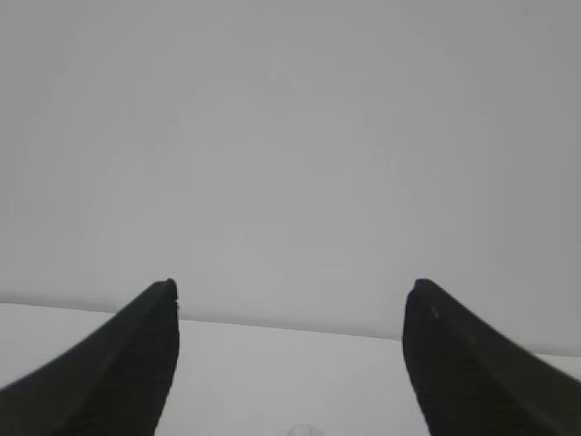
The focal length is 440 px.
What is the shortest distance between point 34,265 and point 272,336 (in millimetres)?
397

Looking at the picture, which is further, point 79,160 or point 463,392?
point 79,160

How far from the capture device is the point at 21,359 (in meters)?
0.65

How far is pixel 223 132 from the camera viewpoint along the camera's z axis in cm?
56.6

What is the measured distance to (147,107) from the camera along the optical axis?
1.878 ft

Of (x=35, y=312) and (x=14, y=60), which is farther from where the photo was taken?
(x=35, y=312)

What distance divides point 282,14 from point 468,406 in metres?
0.48

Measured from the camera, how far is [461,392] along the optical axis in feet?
0.28

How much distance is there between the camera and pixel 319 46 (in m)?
0.50

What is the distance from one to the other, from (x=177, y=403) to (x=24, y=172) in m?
0.39

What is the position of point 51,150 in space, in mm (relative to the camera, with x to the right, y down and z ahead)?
(-336, -71, 626)

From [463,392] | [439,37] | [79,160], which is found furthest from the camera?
[79,160]

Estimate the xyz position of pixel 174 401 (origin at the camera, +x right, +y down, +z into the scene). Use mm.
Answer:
(-146, 248, 558)

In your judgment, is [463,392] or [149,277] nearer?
[463,392]

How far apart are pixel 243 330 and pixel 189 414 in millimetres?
157

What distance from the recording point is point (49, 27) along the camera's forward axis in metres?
0.56

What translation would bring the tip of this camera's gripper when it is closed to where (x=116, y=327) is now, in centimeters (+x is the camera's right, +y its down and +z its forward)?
(-3.4, 0.0, -3.0)

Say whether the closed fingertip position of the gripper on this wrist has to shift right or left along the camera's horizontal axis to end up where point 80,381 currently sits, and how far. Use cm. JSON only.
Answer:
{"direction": "left", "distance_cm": 3.3}

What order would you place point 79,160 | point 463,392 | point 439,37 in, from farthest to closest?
point 79,160, point 439,37, point 463,392

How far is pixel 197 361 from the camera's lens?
61.9 centimetres

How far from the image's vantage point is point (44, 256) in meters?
0.70

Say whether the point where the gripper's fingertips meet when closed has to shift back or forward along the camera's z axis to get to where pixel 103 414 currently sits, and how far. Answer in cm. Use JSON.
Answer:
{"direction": "back", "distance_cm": 4.6}

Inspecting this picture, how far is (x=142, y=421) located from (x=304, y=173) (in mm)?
484

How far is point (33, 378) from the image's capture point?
0.244ft

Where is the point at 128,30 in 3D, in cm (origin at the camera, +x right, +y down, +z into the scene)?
(-19.6, -20.5, 53.7)

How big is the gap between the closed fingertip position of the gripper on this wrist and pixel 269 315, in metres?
0.58

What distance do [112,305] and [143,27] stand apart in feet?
1.43
